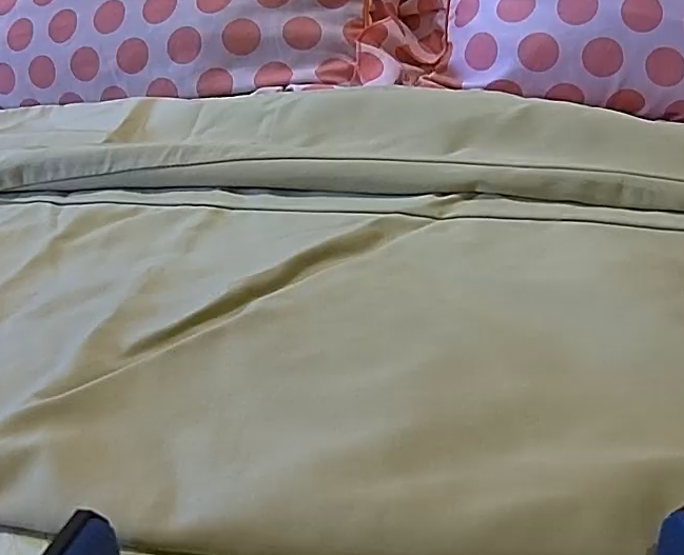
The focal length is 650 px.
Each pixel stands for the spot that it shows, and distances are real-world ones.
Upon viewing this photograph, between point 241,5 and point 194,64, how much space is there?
0.057m

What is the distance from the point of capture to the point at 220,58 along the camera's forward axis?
1.516ft

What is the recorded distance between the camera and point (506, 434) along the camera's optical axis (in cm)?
13.9

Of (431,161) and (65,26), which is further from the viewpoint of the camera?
(65,26)

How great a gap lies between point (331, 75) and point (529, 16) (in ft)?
0.487

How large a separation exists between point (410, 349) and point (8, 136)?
1.269 ft

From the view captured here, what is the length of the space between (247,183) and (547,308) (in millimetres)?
152

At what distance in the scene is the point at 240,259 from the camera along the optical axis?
228mm

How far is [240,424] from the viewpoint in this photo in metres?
0.147

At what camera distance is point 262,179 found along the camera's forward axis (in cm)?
28.5

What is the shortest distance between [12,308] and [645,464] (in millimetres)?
201

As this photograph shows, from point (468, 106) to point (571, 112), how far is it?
2.34 inches

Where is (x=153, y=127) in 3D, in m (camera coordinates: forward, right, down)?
(0.404, -0.124, -0.099)

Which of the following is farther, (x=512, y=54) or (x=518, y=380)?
(x=512, y=54)

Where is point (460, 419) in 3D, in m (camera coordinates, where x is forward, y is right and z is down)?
(0.145, 0.027, 0.033)

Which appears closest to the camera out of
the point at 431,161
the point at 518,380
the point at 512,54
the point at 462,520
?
the point at 462,520

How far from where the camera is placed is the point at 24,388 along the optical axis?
0.158 m

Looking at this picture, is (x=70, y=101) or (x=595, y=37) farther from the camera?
(x=70, y=101)

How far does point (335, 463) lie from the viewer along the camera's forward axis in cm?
13.0

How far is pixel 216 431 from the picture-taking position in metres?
0.144

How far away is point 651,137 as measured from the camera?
0.321m

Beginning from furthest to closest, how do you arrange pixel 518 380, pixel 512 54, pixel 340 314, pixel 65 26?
1. pixel 65 26
2. pixel 512 54
3. pixel 340 314
4. pixel 518 380

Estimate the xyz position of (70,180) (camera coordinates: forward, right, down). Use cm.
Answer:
(30.4, -13.7, -5.1)
